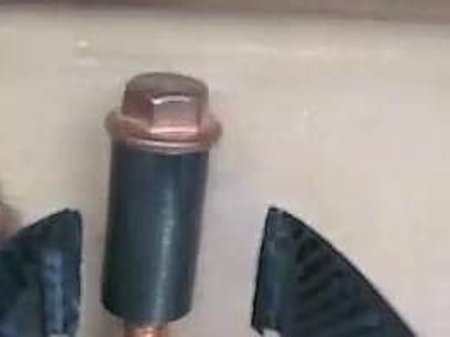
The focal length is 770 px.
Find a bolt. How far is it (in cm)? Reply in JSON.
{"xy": [163, 129], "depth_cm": 11.7}
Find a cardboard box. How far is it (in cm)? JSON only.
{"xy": [447, 94], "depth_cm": 14.6}
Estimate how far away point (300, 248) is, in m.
0.119
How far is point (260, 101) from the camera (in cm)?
14.7
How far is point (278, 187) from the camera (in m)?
0.152
